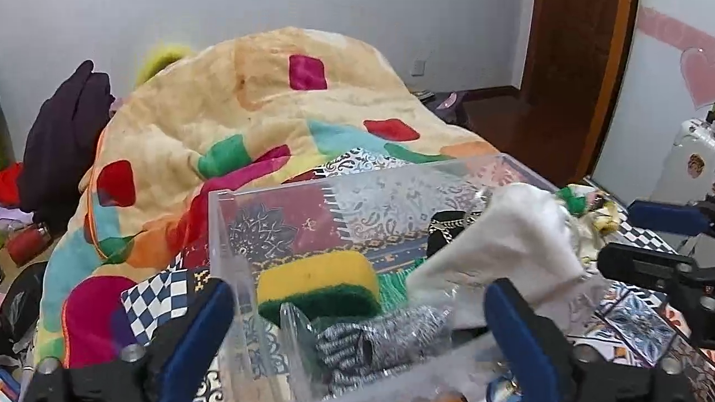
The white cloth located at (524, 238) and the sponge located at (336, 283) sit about 9.7 centimeters from each other.
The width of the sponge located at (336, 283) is 3.3 centimeters.
